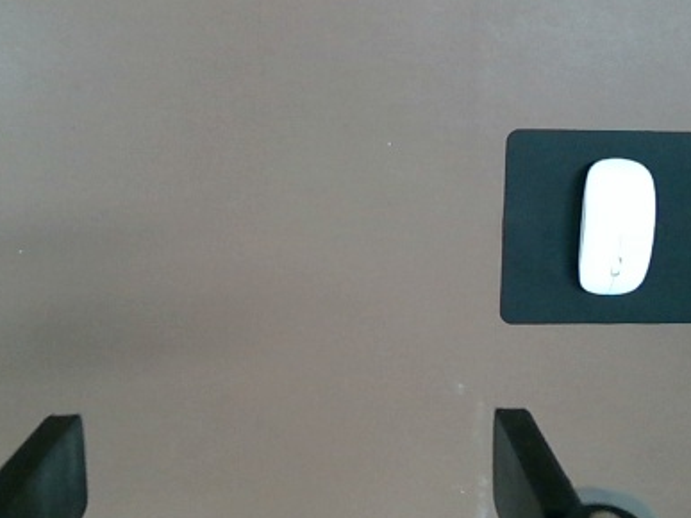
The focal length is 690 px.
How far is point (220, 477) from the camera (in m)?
0.584
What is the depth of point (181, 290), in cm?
56.5
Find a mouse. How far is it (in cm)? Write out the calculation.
Position in the image: (618, 213)
Edges: (613, 296), (622, 158)
Apparent span = √((622 − 613)² + (296 − 158)²) = 138 px
Actual span ≈ 11.4 cm
Distance from the camera = focal length × actual span / apparent span = 690 × 11.4 / 138 = 57.0 cm
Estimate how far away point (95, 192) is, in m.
0.553
